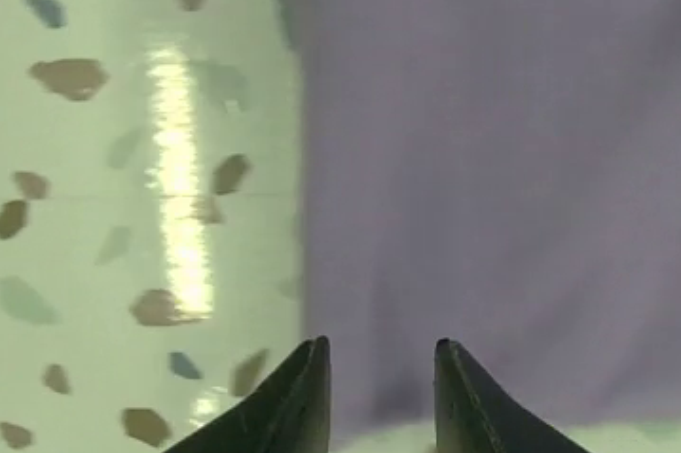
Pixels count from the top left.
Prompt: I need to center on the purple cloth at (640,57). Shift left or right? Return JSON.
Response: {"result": "right"}

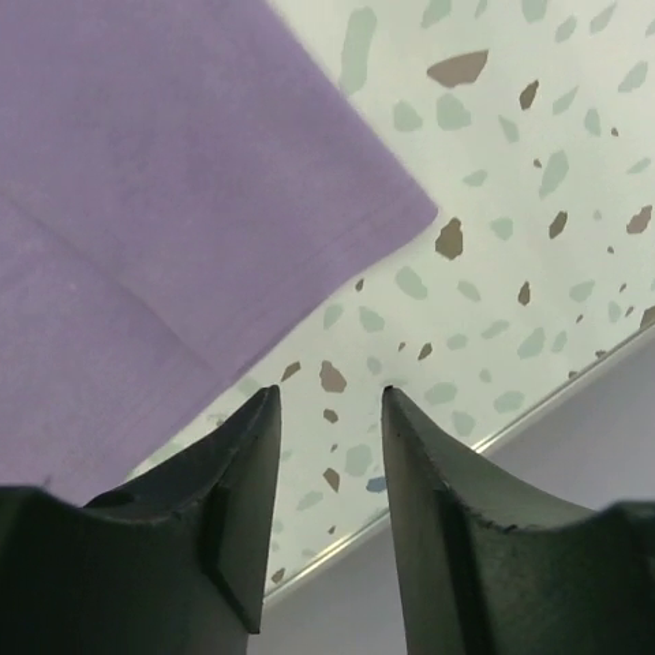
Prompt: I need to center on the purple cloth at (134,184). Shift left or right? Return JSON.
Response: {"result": "left"}

